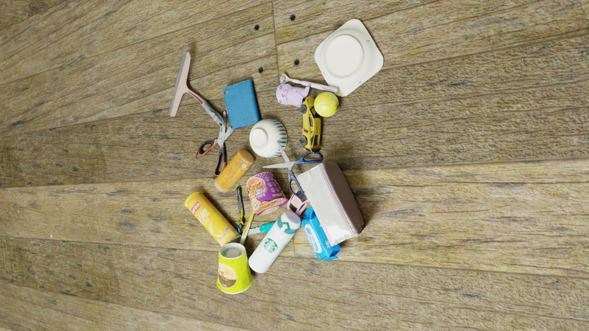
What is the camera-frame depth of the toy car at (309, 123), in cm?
114.3
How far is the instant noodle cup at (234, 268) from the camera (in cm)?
128.5
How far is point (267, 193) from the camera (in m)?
1.178
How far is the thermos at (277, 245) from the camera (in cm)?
122.3
